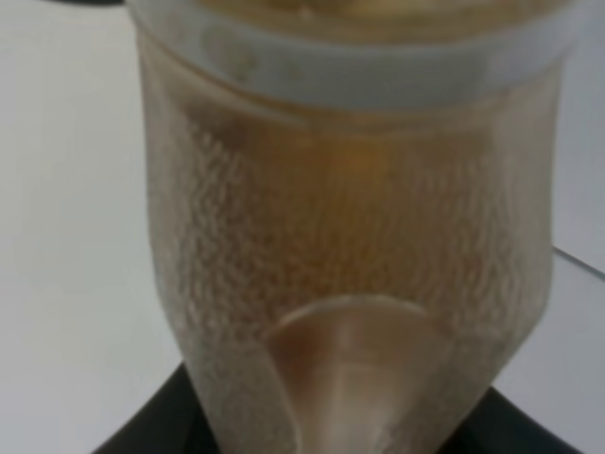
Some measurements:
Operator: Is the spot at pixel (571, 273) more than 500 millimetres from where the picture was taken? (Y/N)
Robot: N.
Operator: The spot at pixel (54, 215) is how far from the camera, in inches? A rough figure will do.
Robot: 8 inches.
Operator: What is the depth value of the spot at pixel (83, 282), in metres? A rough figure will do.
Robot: 0.23 metres.
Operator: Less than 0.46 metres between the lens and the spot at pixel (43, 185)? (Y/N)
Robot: Y.
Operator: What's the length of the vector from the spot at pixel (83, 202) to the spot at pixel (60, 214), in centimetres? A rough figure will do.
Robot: 1 centimetre.
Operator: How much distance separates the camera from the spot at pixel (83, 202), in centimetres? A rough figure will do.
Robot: 22 centimetres.
